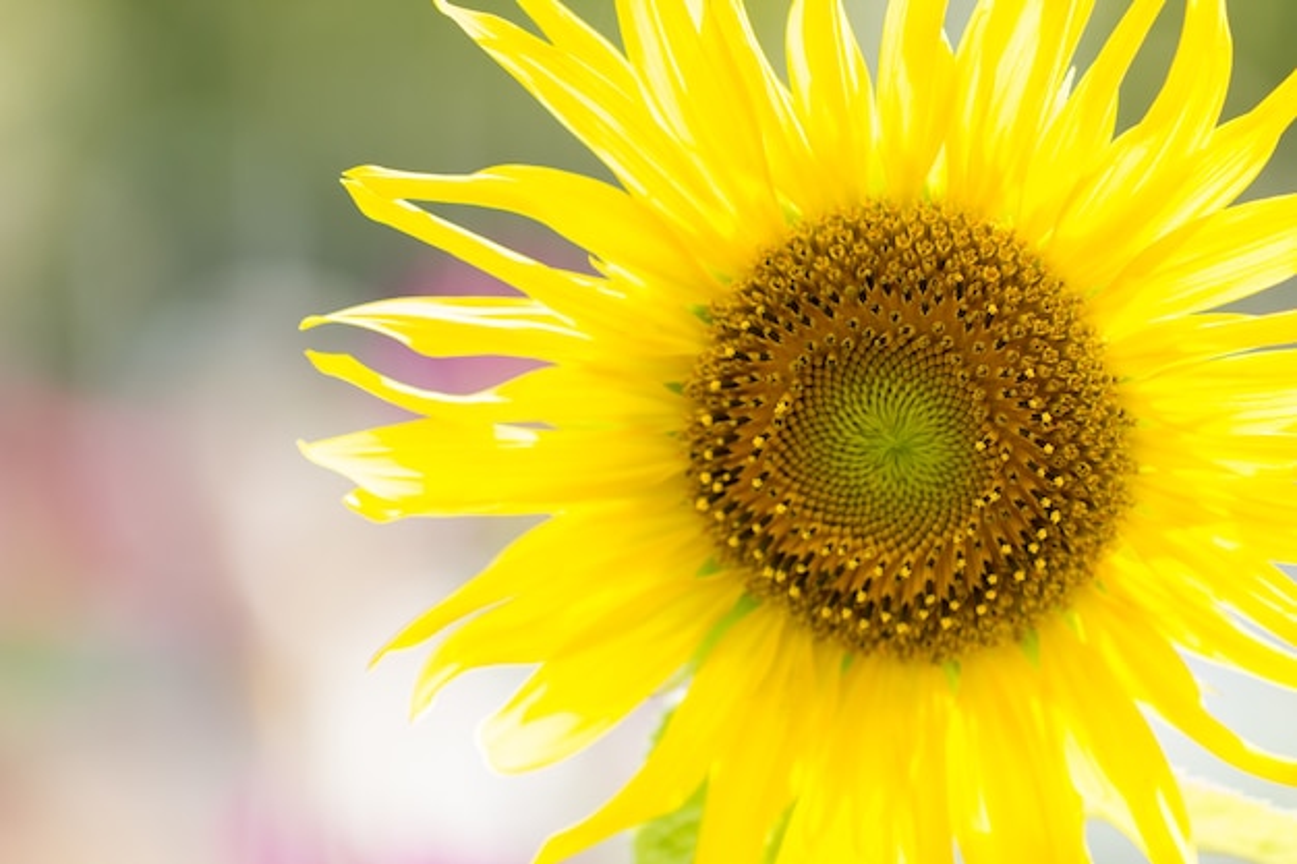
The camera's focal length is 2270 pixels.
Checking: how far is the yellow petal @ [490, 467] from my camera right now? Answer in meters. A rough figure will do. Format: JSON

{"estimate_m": 0.37}

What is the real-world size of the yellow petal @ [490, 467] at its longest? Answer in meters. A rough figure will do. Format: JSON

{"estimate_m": 0.06}

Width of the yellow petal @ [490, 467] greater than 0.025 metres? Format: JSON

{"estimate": false}

